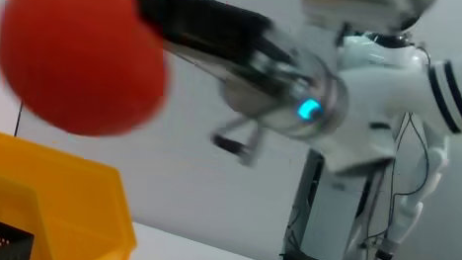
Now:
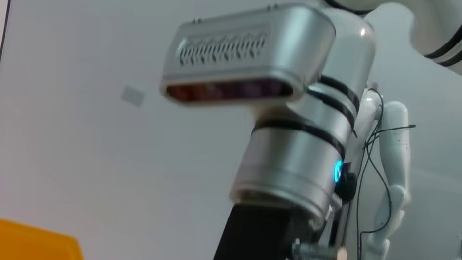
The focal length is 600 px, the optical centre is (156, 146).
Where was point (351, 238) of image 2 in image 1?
[384, 199]
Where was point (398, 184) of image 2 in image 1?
[437, 147]
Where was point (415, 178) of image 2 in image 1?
[455, 143]
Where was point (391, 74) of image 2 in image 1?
[440, 34]
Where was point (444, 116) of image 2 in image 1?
out of view
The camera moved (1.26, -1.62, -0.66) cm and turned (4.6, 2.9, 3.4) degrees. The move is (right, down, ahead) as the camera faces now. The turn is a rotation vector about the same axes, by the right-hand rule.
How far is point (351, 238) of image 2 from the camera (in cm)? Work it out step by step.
In image 1: (384, 199)
Lens distortion: small
Corrected for the turn = (384, 199) rotated by (-4.6, -2.9, -3.4) degrees = (356, 234)
Shift in x = 356 − 351 = 5 px, too small to triangulate
Depth by eye ≈ 246.0 cm
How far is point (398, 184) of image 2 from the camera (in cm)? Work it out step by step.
In image 1: (437, 147)
Lens distortion: small
Corrected for the turn = (437, 147) rotated by (-4.6, -2.9, -3.4) degrees = (402, 179)
Shift in y = 179 − 184 = -5 px, too small to triangulate
Depth by eye ≈ 218.2 cm
